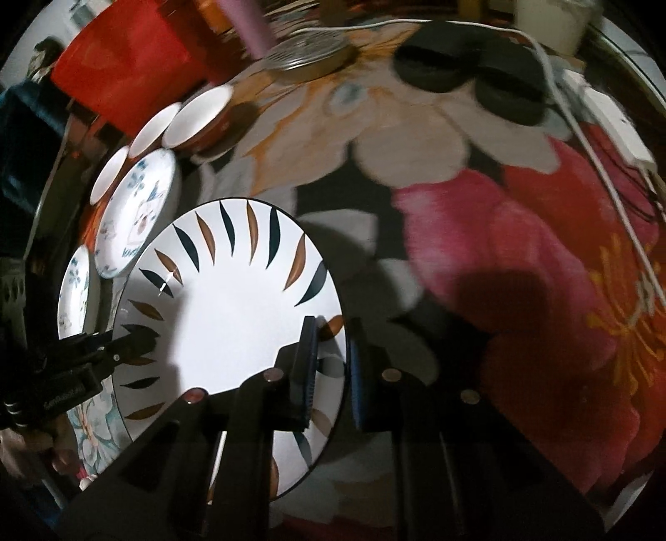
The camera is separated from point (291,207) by 22.0 cm.
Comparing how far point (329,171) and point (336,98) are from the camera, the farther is point (336,98).
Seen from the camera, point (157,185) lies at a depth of 29.1 cm.
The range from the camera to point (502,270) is 15.7 cm.
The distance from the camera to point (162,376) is 14.9 cm.
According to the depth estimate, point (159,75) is 30.7 cm from the camera.
